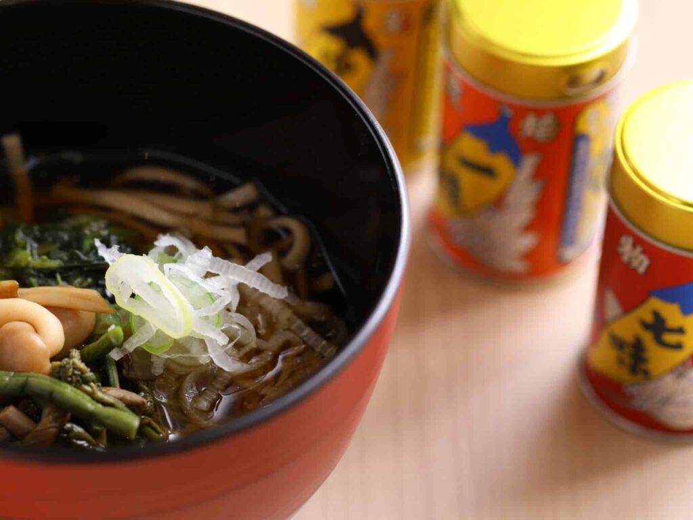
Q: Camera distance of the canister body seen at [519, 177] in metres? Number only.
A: 0.404
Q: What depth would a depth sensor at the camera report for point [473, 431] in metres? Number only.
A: 0.390
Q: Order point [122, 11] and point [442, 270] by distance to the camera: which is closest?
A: point [122, 11]
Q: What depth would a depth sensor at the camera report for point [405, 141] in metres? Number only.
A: 0.452
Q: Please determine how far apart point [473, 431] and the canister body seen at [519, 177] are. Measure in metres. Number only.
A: 0.069
